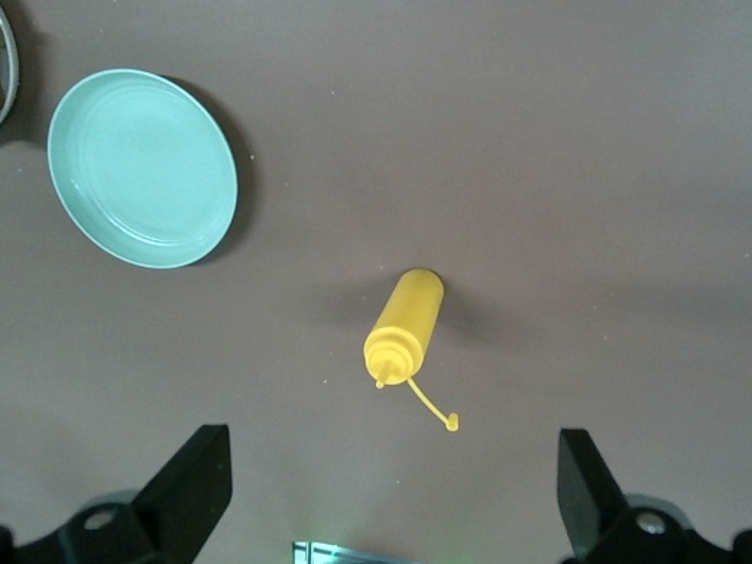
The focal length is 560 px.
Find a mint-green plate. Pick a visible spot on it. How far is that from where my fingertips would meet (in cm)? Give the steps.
Where the fingertips would meet: at (399, 440), depth ≈ 16.4 cm
Mint-green plate: at (141, 161), depth ≈ 56.4 cm
Forward = object depth − fingertip depth = 56.4 − 16.4 = 40.0 cm
Right of the fingertips ≈ -28.8 cm
Down from the fingertips ≈ -13.6 cm
Straight-line distance = √(forward² + right² + down²) = √(40.0² + (-28.8)² + (-13.6)²) = 51.1 cm
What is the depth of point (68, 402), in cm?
68.9
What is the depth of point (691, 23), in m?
0.459
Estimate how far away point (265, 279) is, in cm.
59.4
